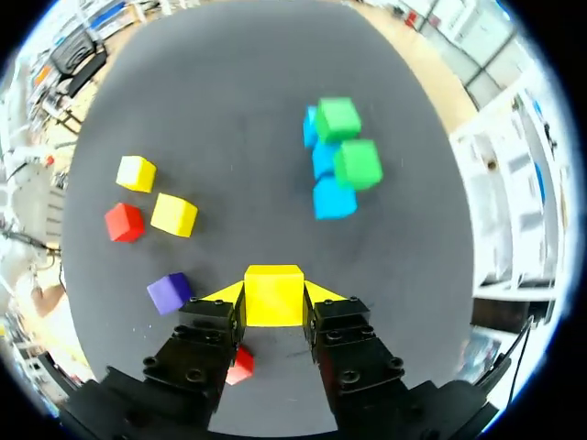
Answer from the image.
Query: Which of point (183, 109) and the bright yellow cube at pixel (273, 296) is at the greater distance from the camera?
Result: Point (183, 109) is the farther one.
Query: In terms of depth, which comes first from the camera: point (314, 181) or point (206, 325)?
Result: Point (206, 325) is closer to the camera.
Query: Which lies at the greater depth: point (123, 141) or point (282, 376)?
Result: Point (123, 141).
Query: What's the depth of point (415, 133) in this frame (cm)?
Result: Around 21.4 centimetres.
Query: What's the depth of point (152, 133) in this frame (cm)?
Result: Around 19.1 centimetres.
